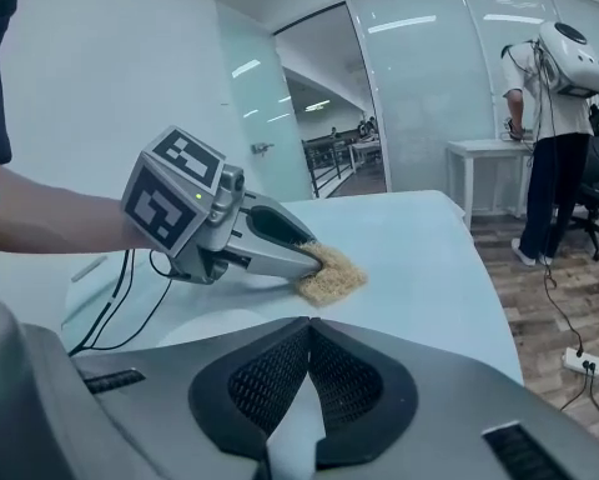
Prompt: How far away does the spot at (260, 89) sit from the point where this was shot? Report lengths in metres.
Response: about 1.269 metres

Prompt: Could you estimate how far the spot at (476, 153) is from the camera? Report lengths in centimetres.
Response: about 79.3 centimetres

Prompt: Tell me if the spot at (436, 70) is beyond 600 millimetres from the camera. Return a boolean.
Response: true

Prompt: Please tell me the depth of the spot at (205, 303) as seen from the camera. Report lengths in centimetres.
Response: about 23.2 centimetres

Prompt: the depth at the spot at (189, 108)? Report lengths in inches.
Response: about 33.4 inches

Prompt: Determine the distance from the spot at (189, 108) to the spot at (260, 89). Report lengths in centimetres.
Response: about 71.8 centimetres

